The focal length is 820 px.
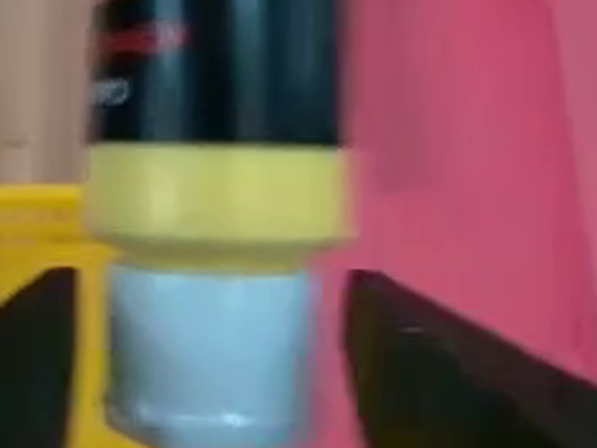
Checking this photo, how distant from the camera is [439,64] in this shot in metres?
0.36

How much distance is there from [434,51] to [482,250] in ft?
0.28

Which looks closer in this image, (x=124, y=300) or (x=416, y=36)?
(x=124, y=300)

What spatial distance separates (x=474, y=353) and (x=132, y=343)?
3.7 cm

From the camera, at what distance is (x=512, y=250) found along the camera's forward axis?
354mm

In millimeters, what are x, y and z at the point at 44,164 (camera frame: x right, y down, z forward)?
(-98, -22, 303)

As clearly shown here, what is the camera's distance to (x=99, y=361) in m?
0.30

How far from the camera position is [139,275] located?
0.09 meters

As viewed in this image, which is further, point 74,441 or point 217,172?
point 74,441

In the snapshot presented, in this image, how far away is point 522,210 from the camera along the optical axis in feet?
1.17

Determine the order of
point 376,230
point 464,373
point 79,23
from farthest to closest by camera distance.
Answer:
point 376,230
point 79,23
point 464,373

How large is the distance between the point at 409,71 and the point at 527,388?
0.29 m

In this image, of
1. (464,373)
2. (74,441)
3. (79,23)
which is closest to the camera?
(464,373)

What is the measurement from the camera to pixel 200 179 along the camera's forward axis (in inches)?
3.39

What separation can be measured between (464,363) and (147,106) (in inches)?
1.59

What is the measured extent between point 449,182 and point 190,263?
27.1 centimetres

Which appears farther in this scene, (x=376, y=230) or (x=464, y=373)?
(x=376, y=230)

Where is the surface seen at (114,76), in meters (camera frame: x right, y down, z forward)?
(-0.020, -0.016, 0.088)

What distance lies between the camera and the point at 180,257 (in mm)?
89

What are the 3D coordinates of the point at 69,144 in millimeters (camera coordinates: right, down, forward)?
(-89, -31, 307)

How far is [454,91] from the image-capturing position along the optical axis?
1.174 feet

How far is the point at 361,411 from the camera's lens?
102mm
